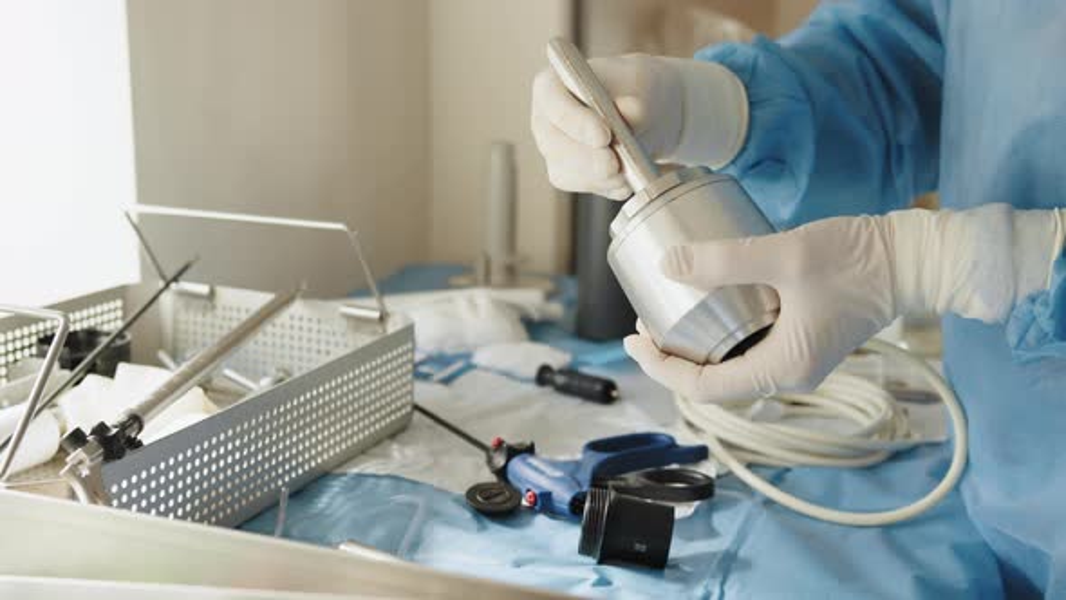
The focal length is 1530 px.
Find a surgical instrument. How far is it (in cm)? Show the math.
Position in the image: (671, 226)
Edge pixels: (562, 38), (736, 353)
Apparent size = sqrt((736 - 562)^2 + (353 - 38)^2) = 360 px
True size: about 21.0 cm
Distance from the camera = focal length * true size / apparent size = 1530 * 21.0 / 360 = 89.2 cm
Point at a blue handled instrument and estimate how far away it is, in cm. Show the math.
Position in the image: (584, 474)
Edge pixels: (414, 409), (710, 478)
Apparent size = sqrt((710 - 414)^2 + (478 - 409)^2) = 304 px
True size: about 21.1 cm
Distance from the camera = focal length * true size / apparent size = 1530 * 21.1 / 304 = 106.2 cm
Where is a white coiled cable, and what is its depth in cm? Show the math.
Position in the image: (826, 445)
Edge pixels: (707, 441), (963, 434)
Apparent size = sqrt((963 - 707)^2 + (441 - 434)^2) = 256 px
True size: about 19.0 cm
Distance from the camera = focal length * true size / apparent size = 1530 * 19.0 / 256 = 113.6 cm
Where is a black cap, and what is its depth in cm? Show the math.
Position in the image: (626, 530)
Edge pixels: (582, 517), (669, 541)
Apparent size = sqrt((669 - 582)^2 + (541 - 517)^2) = 90 px
True size: about 5.7 cm
Distance from the camera = focal length * true size / apparent size = 1530 * 5.7 / 90 = 96.9 cm
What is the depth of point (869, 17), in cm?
118.3
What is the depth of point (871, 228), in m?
0.91
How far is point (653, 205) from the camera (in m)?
0.89
